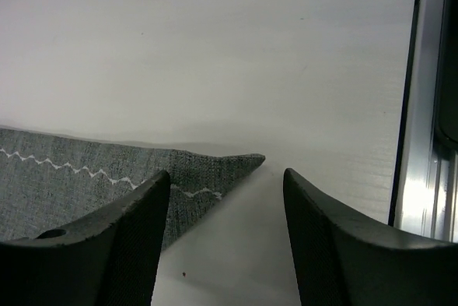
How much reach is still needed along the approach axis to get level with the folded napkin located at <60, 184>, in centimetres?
3.0 centimeters
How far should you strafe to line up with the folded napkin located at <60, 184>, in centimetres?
left 11.6 centimeters
